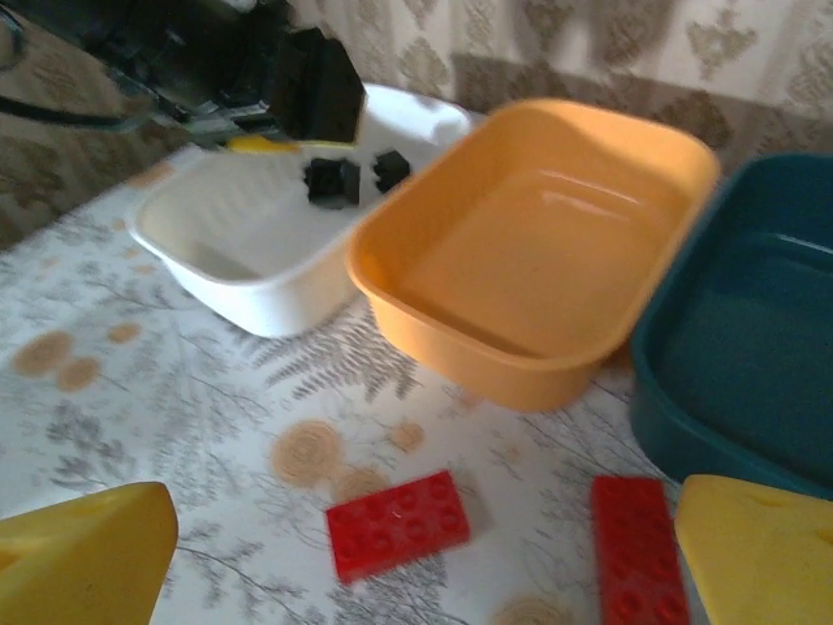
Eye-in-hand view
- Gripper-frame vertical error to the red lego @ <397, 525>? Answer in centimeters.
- Down: 12cm.
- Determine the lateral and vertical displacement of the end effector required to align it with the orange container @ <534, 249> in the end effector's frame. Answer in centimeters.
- Right: 8cm, down: 4cm.
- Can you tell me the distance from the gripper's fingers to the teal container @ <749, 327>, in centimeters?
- Approx. 30cm.
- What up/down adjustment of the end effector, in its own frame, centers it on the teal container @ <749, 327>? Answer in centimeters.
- Down: 7cm.
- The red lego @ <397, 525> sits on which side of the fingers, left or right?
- Left.
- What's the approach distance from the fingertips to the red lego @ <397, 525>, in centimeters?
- Approx. 10cm.
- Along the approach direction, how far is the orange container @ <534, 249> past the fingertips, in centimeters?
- Approx. 29cm.
